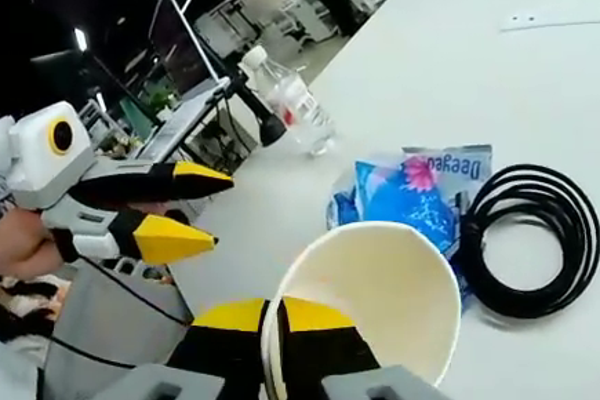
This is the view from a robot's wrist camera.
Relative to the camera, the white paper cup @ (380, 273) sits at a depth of 4.2 in.
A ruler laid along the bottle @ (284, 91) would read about 6.9 in.
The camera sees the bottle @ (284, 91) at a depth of 14.7 in.
